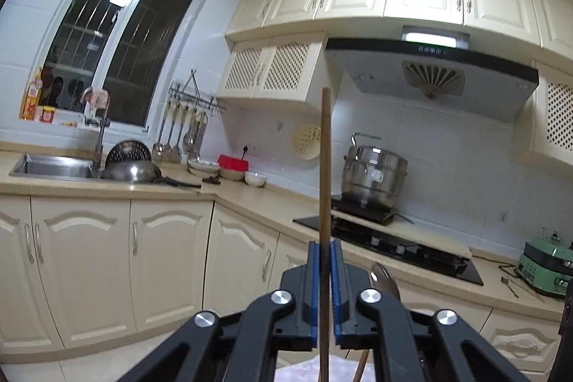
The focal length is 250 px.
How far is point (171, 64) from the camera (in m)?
1.187
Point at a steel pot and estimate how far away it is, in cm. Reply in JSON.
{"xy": [374, 172], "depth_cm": 97.5}
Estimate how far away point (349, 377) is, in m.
0.317
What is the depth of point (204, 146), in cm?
157.0
